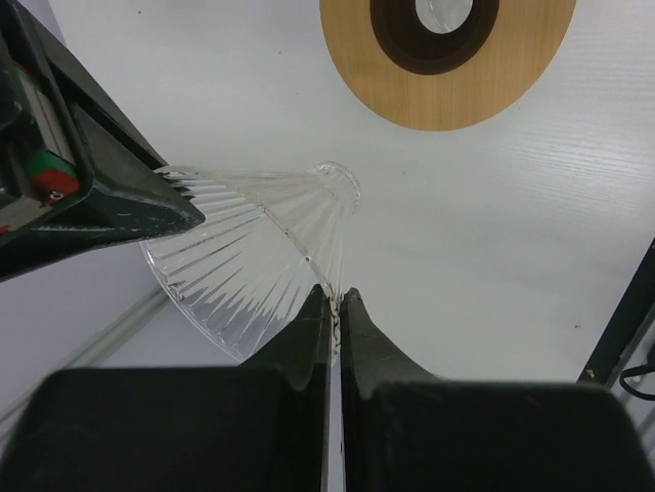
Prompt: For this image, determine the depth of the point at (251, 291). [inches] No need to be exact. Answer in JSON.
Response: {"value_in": 8}

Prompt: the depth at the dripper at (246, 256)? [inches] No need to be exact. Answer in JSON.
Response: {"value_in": 8}

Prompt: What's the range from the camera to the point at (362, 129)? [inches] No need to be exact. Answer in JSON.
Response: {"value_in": 16}

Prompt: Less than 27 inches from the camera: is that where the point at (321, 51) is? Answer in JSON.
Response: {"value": true}

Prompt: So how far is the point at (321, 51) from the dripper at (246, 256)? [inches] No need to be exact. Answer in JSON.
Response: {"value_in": 10}

